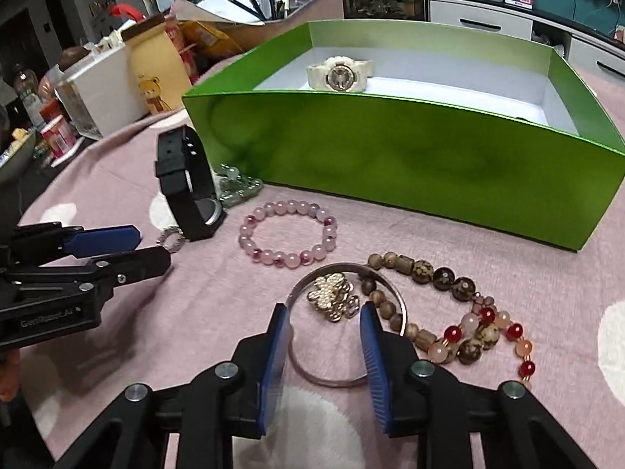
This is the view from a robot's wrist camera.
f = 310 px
<question>If you trim the photo inward from its left edge, which gets cut off first, the flower charm or the black watch near [188, 189]?</question>
<answer>the black watch</answer>
<question>If a printer prints this photo starting from its top edge, which of the flower charm or the black watch near [188, 189] gets printed first?</question>
<answer>the black watch</answer>
<question>Taking image rows numbered from the top, is the row of the flower charm minus the row of the black watch near [188, 189] negative or positive?</question>
<answer>positive</answer>
<question>Coming at the flower charm from the same side as the black watch near [188, 189]: is that the left or right in the camera image?</question>
<answer>left</answer>
